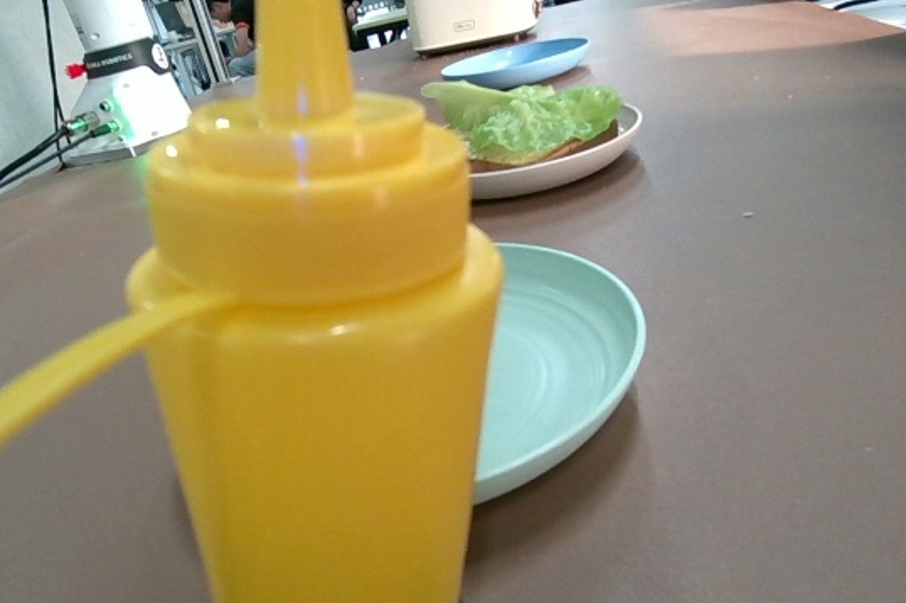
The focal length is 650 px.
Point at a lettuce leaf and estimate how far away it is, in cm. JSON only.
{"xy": [519, 125], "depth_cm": 50.4}
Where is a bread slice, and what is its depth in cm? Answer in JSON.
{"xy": [608, 133], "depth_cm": 51.4}
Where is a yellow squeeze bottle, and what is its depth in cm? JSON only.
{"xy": [320, 398], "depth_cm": 7.8}
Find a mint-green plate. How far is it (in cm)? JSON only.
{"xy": [566, 352], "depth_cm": 28.3}
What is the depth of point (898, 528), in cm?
18.5
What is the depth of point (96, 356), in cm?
7.3
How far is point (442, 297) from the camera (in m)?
0.081
